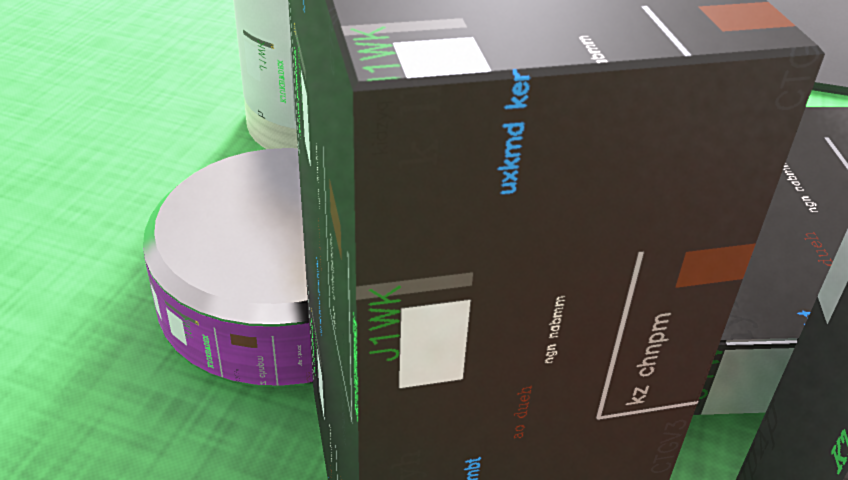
Could you estimate how far the surface at (512, 459) is from the camera? Give it in centimetres.
The depth of the surface at (512, 459) is 15.5 cm.
Tell which is farther away: the surface at (102, 260) or the surface at (765, 30).
In terms of distance to the camera, between the surface at (102, 260) and the surface at (765, 30) the larger belongs to the surface at (102, 260).
Can you tell how far the surface at (60, 210) is from the camera? Give it in centimetres.
From where the picture was taken, the surface at (60, 210) is about 33.3 cm away.
From where this photo was taken, how far away is the surface at (419, 301)? Give it in centimetres.
From the lens, the surface at (419, 301) is about 12.5 cm away.
I wonder if the surface at (763, 323) is further away from the camera than the surface at (119, 295).
no
